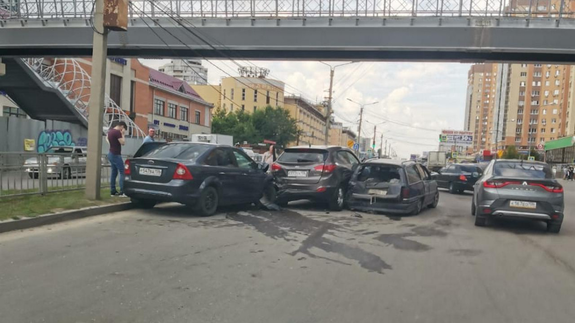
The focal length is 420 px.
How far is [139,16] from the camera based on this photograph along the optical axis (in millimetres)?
15641

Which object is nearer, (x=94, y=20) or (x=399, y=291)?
(x=399, y=291)

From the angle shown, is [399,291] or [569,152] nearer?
[399,291]

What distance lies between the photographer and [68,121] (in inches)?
1136

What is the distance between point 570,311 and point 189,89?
51.1 metres

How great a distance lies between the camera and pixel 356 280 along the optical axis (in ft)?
16.4

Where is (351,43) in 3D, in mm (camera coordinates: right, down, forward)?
(2274, -4172, 14836)

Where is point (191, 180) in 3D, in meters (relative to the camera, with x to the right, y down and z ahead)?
(-1.99, 0.39, 8.65)

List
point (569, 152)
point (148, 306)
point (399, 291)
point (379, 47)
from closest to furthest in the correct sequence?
point (148, 306) < point (399, 291) < point (379, 47) < point (569, 152)

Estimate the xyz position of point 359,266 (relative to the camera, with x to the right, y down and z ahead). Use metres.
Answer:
(0.97, 1.41, 5.63)

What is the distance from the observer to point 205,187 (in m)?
8.94

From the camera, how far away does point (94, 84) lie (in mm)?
9625

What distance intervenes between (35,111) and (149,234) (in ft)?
86.6

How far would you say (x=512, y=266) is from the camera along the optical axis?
19.4ft

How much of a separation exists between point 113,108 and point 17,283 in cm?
2892

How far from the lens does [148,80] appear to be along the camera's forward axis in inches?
1630

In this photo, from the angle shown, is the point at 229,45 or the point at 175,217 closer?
the point at 175,217

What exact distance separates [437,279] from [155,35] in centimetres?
1421

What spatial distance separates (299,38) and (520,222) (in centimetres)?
938

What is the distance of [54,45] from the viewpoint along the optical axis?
661 inches

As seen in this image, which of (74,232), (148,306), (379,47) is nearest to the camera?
(148,306)

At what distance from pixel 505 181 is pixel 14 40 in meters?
18.6

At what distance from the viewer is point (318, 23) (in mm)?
14906
